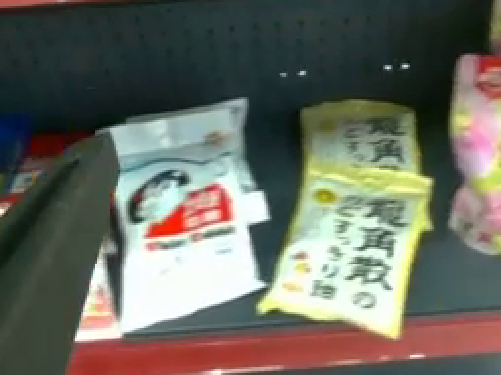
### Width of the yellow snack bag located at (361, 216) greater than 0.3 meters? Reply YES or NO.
NO.

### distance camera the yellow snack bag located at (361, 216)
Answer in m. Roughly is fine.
0.65 meters.

